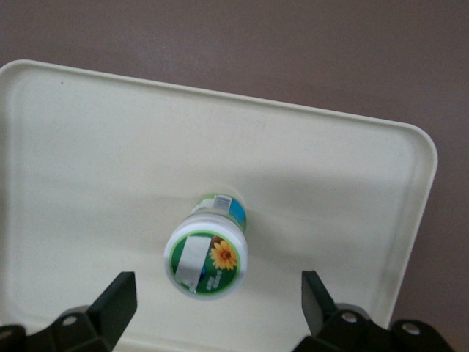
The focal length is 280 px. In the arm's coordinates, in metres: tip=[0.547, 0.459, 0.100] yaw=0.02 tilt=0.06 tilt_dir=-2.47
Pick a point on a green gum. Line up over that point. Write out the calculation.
Green gum: at (207, 253)
Going straight down, the gripper lands at: (224, 255)
Gap right in the image ≈ -0.011 m
Gap up in the image ≈ 0.001 m
Image right, in the arm's axes = (cos(yaw), sin(yaw)) = (cos(0.02), sin(0.02)) = (1.000, 0.020)
Image up, in the arm's axes = (-sin(yaw), cos(yaw)) = (-0.020, 1.000)
Move = gap right * image right + gap up * image up = -0.011 * (1.000, 0.020) + 0.001 * (-0.020, 1.000) = (-0.011, 0.001) m
Target = tip + move = (0.547, 0.459) + (-0.011, 0.001) = (0.536, 0.460) m
Distance to move = sqrt((-0.011)^2 + 0.001^2) = 0.011 m
Lined up already (within 0.02 m)? 0.011 < 0.02, so yes
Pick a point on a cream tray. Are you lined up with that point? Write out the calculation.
Cream tray: at (89, 147)
Going straight down, the gripper lands at: (224, 255)
Gap right in the image ≈ -0.130 m
Gap up in the image ≈ 0.065 m
Image right, in the arm's axes = (cos(yaw), sin(yaw)) = (cos(0.02), sin(0.02)) = (1.000, 0.020)
Image up, in the arm's axes = (-sin(yaw), cos(yaw)) = (-0.020, 1.000)
Move = gap right * image right + gap up * image up = -0.130 * (1.000, 0.020) + 0.065 * (-0.020, 1.000) = (-0.131, 0.062) m
Target = tip + move = (0.547, 0.459) + (-0.131, 0.062) = (0.416, 0.521) m
Distance to move = sqrt((-0.131)^2 + 0.062^2) = 0.145 m
Lined up (within 0.02 m)? 0.145 >= 0.02, so no
